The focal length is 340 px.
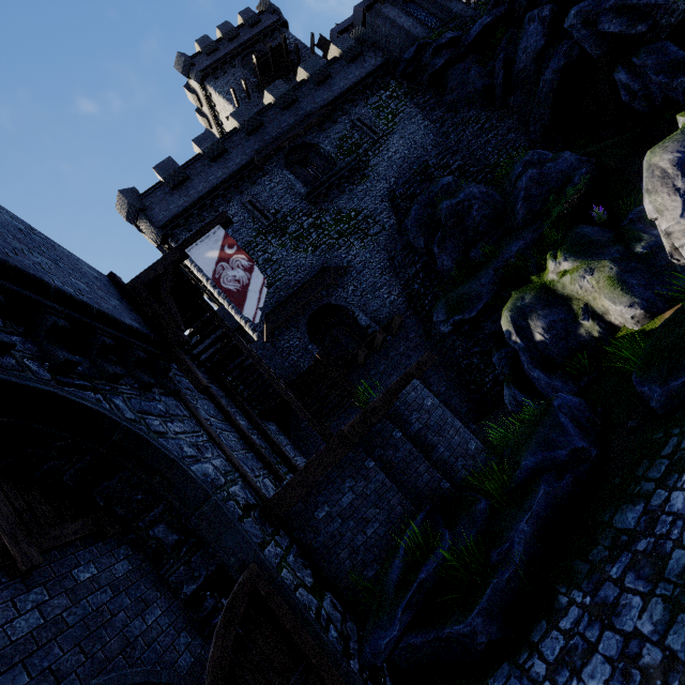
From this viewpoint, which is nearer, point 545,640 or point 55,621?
point 55,621

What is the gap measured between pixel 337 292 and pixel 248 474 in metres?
13.4

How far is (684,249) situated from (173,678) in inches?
406

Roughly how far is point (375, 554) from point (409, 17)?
33995mm

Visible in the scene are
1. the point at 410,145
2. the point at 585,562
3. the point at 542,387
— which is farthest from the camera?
the point at 410,145

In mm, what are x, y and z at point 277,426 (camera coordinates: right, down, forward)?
(-3267, 4239, 17281)

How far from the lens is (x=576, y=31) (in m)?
16.7

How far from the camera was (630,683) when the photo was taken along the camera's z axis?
3.39 m

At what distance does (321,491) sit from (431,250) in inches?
571

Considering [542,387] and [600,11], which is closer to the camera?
[542,387]

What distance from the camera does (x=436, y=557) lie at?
590cm

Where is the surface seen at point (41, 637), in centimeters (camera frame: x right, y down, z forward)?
(-274, 268, 311)

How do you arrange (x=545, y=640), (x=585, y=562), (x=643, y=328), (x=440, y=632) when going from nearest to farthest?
1. (x=545, y=640)
2. (x=585, y=562)
3. (x=440, y=632)
4. (x=643, y=328)

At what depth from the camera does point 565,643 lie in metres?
4.22

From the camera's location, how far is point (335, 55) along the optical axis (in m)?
24.1

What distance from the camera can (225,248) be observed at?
874 cm

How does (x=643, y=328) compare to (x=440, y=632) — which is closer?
(x=440, y=632)

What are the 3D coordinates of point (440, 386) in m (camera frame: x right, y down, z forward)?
(5.16, 2.34, 18.05)

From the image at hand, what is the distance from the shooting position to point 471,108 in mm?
22438

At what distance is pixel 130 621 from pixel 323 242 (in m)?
19.0

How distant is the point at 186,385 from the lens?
30.0 ft

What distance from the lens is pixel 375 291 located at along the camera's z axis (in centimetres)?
1966

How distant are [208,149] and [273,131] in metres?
4.35
